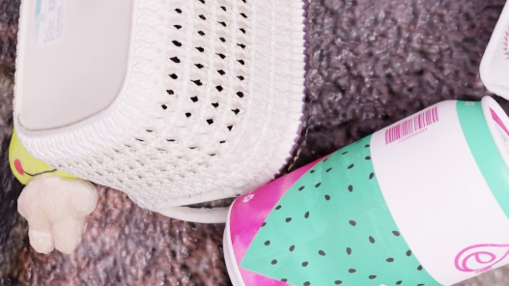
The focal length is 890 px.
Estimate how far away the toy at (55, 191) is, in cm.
66.9
